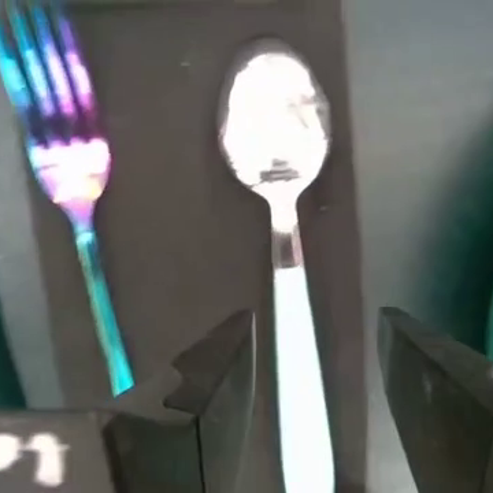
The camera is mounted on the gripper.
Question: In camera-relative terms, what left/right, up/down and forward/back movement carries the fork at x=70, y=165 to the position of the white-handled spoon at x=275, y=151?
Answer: 0.073 m right, 0.006 m up, 0.008 m forward

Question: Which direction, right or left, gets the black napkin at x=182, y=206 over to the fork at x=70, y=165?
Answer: left

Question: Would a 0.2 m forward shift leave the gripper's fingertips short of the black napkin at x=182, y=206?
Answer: no

